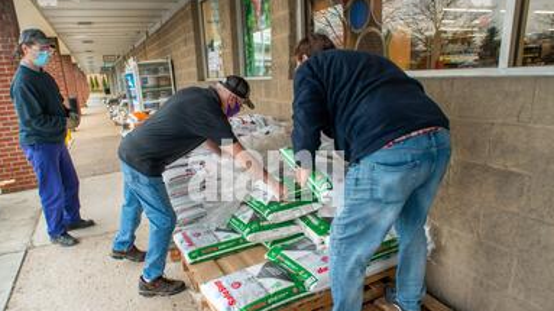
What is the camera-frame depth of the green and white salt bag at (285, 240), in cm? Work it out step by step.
Edge pixels: (264, 246), (304, 233)
Physical size across the line of sight ≈ 27.6 cm
Apparent size = √((304 − 264)² + (246 − 233)²) = 42 px
Focal length ≈ 370 px
Distance from the camera = focal length × physical size / apparent size = 370 × 27.6 / 42 = 243.1 cm
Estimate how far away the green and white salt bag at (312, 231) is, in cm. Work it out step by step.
Edge pixels: (297, 221), (330, 221)
Physical size across the line of sight ≈ 20.6 cm
Apparent size = 330 − 297 = 33 px
Distance from the camera = focal length × physical size / apparent size = 370 × 20.6 / 33 = 231.0 cm
